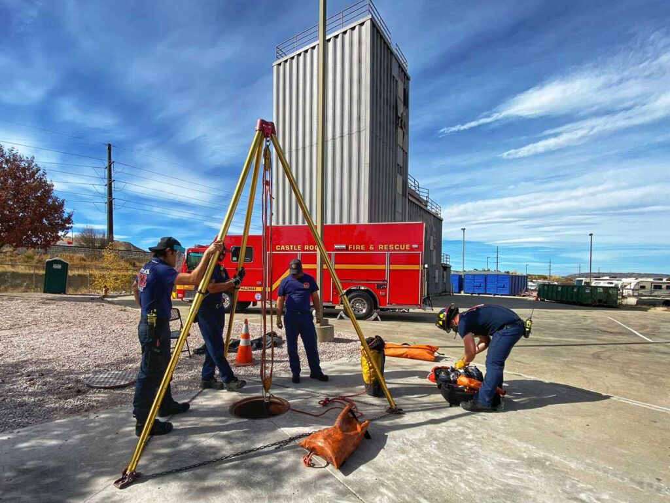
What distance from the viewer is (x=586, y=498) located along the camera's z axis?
8.27ft

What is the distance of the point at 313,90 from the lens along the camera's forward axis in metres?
17.0

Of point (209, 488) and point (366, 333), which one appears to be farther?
point (366, 333)

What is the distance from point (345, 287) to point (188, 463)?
950 cm

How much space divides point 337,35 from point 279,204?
811 centimetres

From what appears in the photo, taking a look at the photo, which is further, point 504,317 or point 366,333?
point 366,333

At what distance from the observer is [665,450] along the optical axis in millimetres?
3295

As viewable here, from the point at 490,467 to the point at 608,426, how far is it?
1854 millimetres

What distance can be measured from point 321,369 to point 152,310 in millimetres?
3091

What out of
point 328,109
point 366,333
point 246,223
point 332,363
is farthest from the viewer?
point 328,109

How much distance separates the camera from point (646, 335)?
10.7m

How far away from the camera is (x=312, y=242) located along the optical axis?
12156 mm

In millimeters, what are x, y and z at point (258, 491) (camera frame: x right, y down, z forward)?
(-517, 1626, 2463)

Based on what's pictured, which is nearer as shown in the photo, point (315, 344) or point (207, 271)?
point (207, 271)

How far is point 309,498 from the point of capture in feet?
7.95

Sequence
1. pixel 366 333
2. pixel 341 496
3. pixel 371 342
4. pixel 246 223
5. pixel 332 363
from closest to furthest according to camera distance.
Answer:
pixel 341 496, pixel 246 223, pixel 371 342, pixel 332 363, pixel 366 333

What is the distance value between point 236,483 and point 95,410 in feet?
7.11

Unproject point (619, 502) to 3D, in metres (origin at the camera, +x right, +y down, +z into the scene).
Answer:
(1.94, 1.72, 2.48)

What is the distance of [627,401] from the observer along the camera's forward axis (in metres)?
4.61

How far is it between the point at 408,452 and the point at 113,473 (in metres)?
2.26

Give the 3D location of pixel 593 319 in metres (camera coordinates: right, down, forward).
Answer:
(10.62, 2.78, 14.91)

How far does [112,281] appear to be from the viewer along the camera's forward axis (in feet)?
61.4

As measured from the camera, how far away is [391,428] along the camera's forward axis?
349 cm
